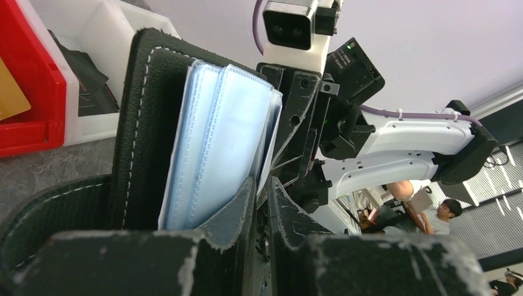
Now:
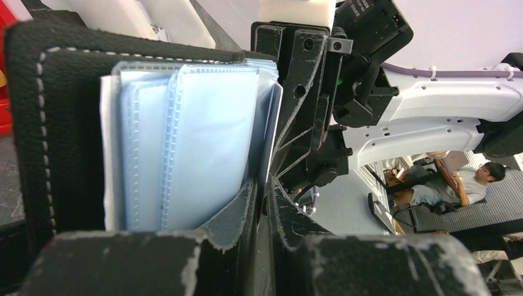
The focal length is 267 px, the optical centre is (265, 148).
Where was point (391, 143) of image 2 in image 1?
[364, 175]
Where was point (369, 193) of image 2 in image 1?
[345, 229]
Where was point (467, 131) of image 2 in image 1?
[425, 163]
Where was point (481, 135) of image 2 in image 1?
[436, 166]
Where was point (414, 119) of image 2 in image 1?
[383, 153]
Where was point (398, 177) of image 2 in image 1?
[369, 219]
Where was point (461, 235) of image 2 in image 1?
hidden
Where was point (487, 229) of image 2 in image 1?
hidden
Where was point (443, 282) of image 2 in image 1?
on the gripper
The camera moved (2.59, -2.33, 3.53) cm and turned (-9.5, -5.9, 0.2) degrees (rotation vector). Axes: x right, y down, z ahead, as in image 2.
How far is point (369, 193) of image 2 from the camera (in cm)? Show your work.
In image 1: (345, 229)
Lens distortion: small
Corrected for the turn = (345, 229) rotated by (9.5, 5.9, -0.2) degrees = (373, 184)
Shift in y = 184 − 193 = -9 px, too small to triangulate
Depth ≈ 83.8 cm
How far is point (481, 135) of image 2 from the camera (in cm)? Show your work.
In image 1: (436, 166)
Lens distortion: small
Corrected for the turn = (436, 166) rotated by (9.5, 5.9, -0.2) degrees = (478, 121)
Shift in y = 121 − 135 = -14 px
Pixels from centre = 121 − 148 = -27 px
Depth = (focal length × move down − pixels from centre × move ahead) ÷ shift = (267 × (-2.33) − (-27) × 3.53) ÷ (-14) = (-622.11 − (-95.31)) ÷ (-14) = -526.8 ÷ (-14) = 37.6 cm
